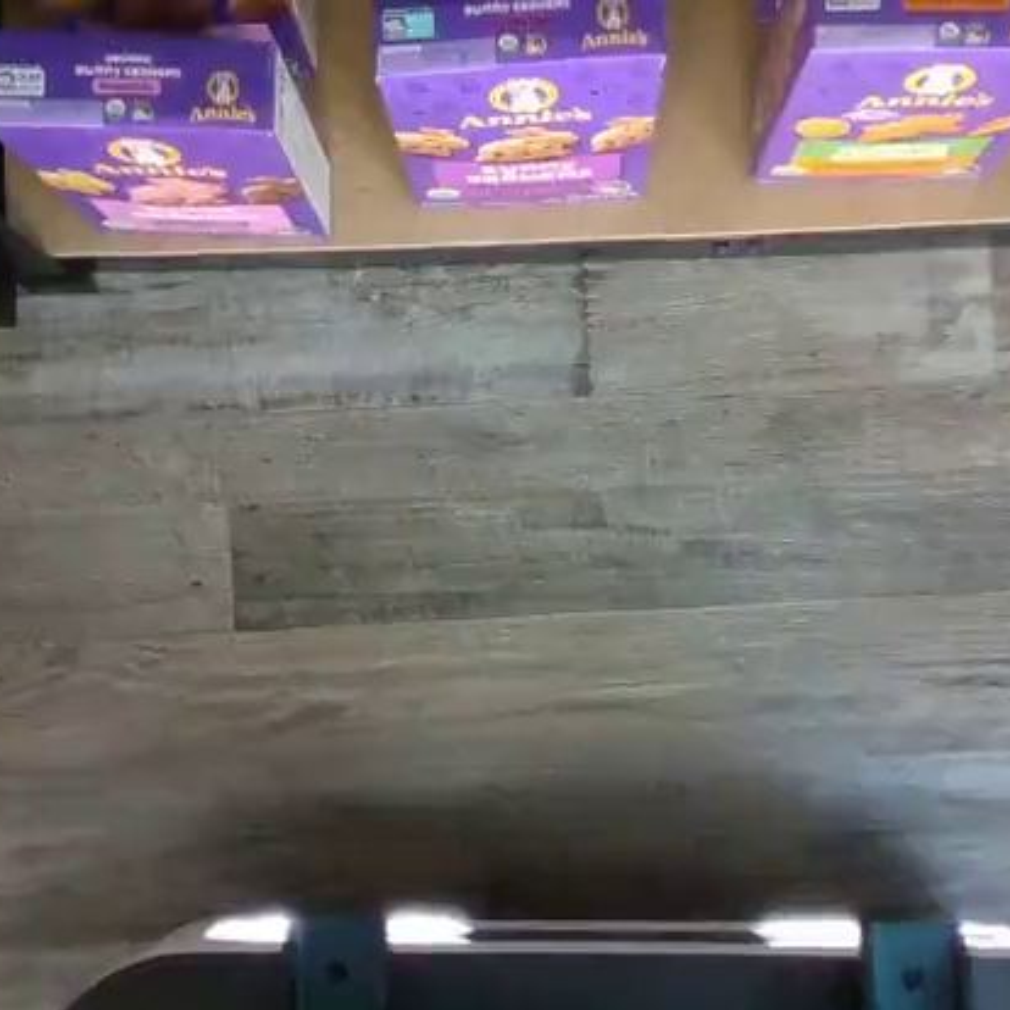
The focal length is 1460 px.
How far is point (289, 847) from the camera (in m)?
0.951
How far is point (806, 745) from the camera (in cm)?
94.4
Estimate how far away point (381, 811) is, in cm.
95.0
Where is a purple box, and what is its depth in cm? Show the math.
Location: (518, 98)
Endpoints: (386, 103), (659, 103)
Apparent size = 659 - 386 = 273 px
Actual size: about 13.8 cm
Depth = focal length * actual size / apparent size = 1460 * 13.8 / 273 = 73.8 cm
